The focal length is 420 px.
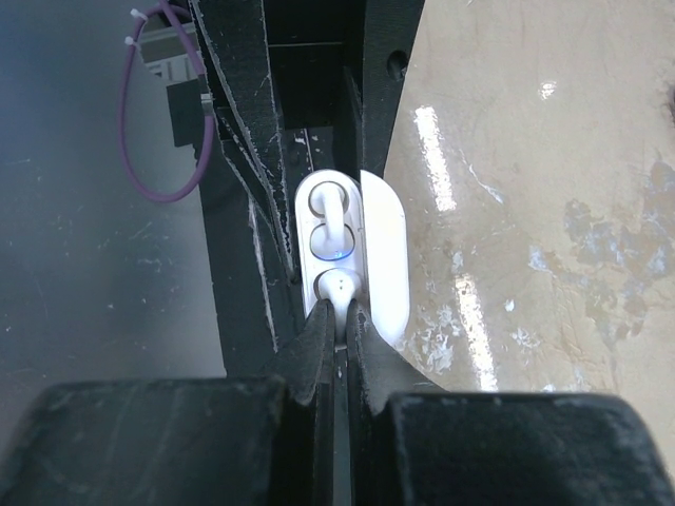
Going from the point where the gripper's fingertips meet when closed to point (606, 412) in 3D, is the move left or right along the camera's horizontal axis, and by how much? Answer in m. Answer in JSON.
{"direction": "right", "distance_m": 0.022}

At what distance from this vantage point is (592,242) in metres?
0.361

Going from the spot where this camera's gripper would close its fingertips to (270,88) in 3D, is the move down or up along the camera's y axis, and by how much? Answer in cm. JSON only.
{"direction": "up", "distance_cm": 7.3}

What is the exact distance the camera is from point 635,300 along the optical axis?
35.2 centimetres

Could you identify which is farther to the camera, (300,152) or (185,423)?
(300,152)

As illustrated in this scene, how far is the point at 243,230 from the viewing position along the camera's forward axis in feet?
1.265

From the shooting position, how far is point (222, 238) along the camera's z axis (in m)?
0.386

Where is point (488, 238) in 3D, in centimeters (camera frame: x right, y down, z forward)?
(12.8, -1.8, 37.0)

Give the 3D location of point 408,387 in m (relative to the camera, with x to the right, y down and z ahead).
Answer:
(0.005, 0.010, 0.034)

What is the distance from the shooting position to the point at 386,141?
150 mm

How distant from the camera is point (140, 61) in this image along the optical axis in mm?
419

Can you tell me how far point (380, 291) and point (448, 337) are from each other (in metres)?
0.246

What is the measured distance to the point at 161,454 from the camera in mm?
30

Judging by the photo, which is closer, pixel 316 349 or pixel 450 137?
pixel 316 349

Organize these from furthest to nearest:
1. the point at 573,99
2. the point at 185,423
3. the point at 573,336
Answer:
the point at 573,99, the point at 573,336, the point at 185,423

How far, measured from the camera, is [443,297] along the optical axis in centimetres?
36.7

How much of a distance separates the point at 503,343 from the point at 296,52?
294 mm

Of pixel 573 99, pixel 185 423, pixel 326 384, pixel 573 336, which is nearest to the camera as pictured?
pixel 185 423

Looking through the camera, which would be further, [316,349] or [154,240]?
[154,240]

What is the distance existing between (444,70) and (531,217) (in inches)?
6.41

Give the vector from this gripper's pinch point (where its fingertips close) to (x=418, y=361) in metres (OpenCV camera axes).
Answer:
(0.065, 0.071, 0.213)

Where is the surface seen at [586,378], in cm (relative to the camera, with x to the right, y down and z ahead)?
(20.4, 10.1, 34.7)

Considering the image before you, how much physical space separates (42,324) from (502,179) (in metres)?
0.452

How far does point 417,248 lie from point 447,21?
0.227 meters

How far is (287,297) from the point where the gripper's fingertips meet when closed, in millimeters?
231

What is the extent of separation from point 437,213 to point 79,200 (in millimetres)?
347

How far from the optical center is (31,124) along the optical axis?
0.421 meters
